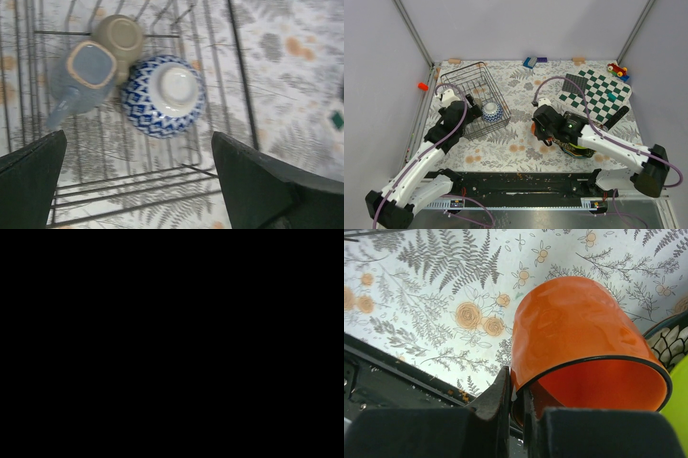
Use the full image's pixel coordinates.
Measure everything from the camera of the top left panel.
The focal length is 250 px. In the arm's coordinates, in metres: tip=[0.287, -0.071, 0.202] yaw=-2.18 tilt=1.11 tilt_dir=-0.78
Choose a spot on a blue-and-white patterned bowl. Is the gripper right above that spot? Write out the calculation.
Blue-and-white patterned bowl: at (165, 92)
Going straight down, the gripper lands at: (89, 148)
Offset right in the image ≈ 0.074 m
Offset up in the image ≈ 0.064 m
Image right, in the arm's axes = (cos(yaw), sin(yaw)) = (cos(-2.18), sin(-2.18)) = (-0.572, -0.820)
Image up, in the arm's axes = (-sin(yaw), cos(yaw)) = (0.820, -0.572)
Move = offset right × image right + offset up × image up = 0.074 × (-0.572, -0.820) + 0.064 × (0.820, -0.572) = (0.010, -0.097) m
New position = tip + move = (0.287, -0.071) + (0.010, -0.097) = (0.297, -0.168) m
Distance to move = √(0.010² + (-0.097)²) = 0.098 m
Lined up (within 0.02 m)? 0.098 ≥ 0.02, so no
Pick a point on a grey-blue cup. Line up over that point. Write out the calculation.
Grey-blue cup: at (89, 68)
Going straight down, the gripper lands at: (89, 148)
Offset right in the image ≈ -0.020 m
Offset up in the image ≈ 0.069 m
Image right, in the arm's axes = (cos(yaw), sin(yaw)) = (cos(-2.18), sin(-2.18)) = (-0.572, -0.820)
Image up, in the arm's axes = (-sin(yaw), cos(yaw)) = (0.820, -0.572)
Move = offset right × image right + offset up × image up = -0.020 × (-0.572, -0.820) + 0.069 × (0.820, -0.572) = (0.068, -0.023) m
New position = tip + move = (0.287, -0.071) + (0.068, -0.023) = (0.355, -0.094) m
Distance to move = √(0.068² + (-0.023)²) = 0.072 m
Lined up before the move (within 0.02 m)? 0.072 ≥ 0.02, so no
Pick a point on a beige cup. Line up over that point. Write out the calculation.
Beige cup: at (121, 34)
Going straight down, the gripper lands at: (89, 148)
Offset right in the image ≈ 0.019 m
Offset up in the image ≈ 0.128 m
Image right, in the arm's axes = (cos(yaw), sin(yaw)) = (cos(-2.18), sin(-2.18)) = (-0.572, -0.820)
Image up, in the arm's axes = (-sin(yaw), cos(yaw)) = (0.820, -0.572)
Move = offset right × image right + offset up × image up = 0.019 × (-0.572, -0.820) + 0.128 × (0.820, -0.572) = (0.094, -0.089) m
New position = tip + move = (0.287, -0.071) + (0.094, -0.089) = (0.381, -0.160) m
Distance to move = √(0.094² + (-0.089)²) = 0.129 m
Lined up before the move (within 0.02 m)? 0.129 ≥ 0.02, so no
